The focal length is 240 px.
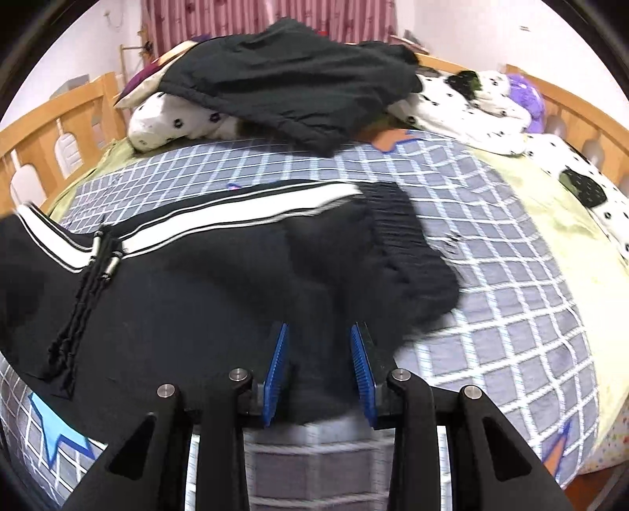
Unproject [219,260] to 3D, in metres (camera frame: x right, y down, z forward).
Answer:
(-0.087, -0.007, 0.200)

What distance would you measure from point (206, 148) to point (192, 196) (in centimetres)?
18.2

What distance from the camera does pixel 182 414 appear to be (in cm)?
6.0

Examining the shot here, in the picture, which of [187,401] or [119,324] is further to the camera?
[119,324]

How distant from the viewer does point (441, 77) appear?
700 millimetres

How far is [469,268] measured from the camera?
218mm

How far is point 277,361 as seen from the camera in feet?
0.289

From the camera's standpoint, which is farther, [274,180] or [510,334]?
[274,180]

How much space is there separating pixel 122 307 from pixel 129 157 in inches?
27.30

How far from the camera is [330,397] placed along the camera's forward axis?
137mm

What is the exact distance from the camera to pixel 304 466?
0.113m

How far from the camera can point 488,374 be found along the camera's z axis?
0.144 m

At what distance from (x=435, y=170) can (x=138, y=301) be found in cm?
45.3

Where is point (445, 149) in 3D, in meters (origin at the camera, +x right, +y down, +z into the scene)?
(0.241, -0.227, 0.377)

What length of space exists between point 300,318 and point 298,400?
2.21 inches

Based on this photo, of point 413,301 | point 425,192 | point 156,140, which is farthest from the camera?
point 156,140

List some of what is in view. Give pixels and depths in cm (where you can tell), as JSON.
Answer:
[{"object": "black pants", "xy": [205, 291], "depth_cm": 18.3}, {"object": "waistband", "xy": [405, 240], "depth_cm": 17.4}, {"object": "bed", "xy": [491, 244], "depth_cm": 24.1}, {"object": "drawstring", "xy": [85, 291]}]

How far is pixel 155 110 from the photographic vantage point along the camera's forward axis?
0.402m
